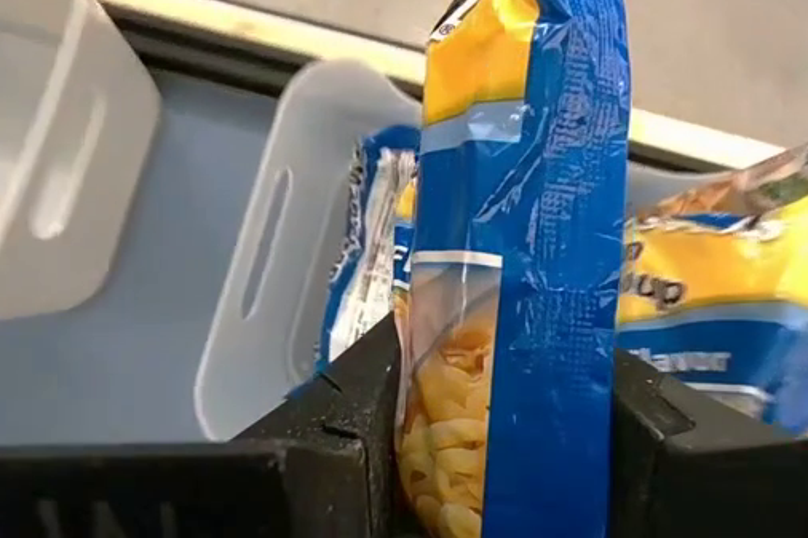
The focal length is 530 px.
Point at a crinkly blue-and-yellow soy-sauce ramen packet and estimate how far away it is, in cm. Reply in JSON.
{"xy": [502, 435], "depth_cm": 6.9}
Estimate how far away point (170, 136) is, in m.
0.26
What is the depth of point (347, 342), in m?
0.21
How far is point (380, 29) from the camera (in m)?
0.27
